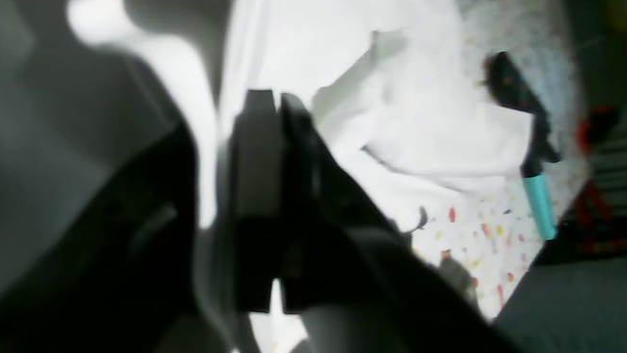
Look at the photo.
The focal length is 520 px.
1. Could you estimate how far the spot at (441,13) is from the camera?
It's 423 millimeters away.
2. Which is more close to camera, the spot at (298,57) or the spot at (521,211)?
That would be the spot at (298,57).
3. I'd like the distance from the camera to the spot at (612,333).
Approximately 675 millimeters.
4. Work out how far the spot at (558,21) is from the camera's viewpoint.
737 millimeters.
5. What is the true 3D distance from the spot at (612,333) to the spot at (521,211)?
It comes to 258 millimeters.
6. is the spot at (617,289) more distant from the lens than the spot at (361,105)
yes
7. Please compute the straight-line distance between the spot at (617,289) and the spot at (361,105).
Best guess: 547 millimeters.
8. How much is the distance from the spot at (298,57) to the spot at (558,21)?
Approximately 585 millimeters.
